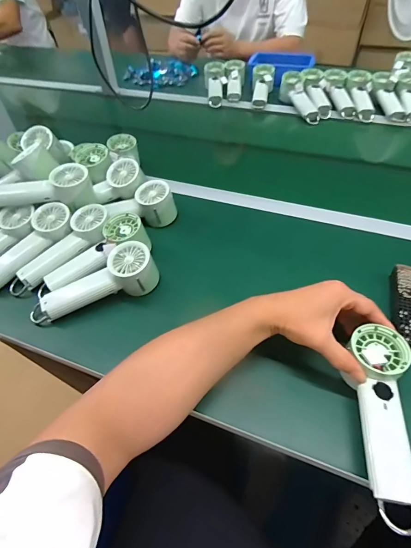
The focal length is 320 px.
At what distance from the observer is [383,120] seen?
85.9cm

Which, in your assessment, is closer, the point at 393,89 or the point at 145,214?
the point at 145,214

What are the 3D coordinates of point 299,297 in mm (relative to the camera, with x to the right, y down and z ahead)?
(112, 28, 386)

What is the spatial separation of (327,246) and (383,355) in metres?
0.227

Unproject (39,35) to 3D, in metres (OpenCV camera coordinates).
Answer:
(-0.838, -1.205, 1.638)

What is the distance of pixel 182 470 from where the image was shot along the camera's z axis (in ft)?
1.631

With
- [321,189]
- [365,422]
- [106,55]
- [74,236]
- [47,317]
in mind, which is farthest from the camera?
[321,189]

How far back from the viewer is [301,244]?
1.814 ft

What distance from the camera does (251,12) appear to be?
126.1 centimetres

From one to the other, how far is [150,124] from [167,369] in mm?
1043

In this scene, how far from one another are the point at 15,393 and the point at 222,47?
118.4 cm

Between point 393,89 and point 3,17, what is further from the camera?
point 3,17

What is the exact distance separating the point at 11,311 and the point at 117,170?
304 millimetres

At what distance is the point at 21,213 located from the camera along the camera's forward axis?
569mm

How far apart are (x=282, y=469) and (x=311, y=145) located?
3.496 feet

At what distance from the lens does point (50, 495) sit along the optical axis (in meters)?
0.255

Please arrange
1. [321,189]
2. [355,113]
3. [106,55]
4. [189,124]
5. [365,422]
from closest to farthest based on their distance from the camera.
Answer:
[365,422]
[355,113]
[106,55]
[189,124]
[321,189]

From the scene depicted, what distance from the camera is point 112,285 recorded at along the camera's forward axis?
48.3cm

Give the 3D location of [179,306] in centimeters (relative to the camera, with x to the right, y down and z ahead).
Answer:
(-4.1, 5.2, 51.8)

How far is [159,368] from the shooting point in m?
0.350

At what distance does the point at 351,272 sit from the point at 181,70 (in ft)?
3.199

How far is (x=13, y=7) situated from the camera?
4.396 ft

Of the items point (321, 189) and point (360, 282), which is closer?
point (360, 282)
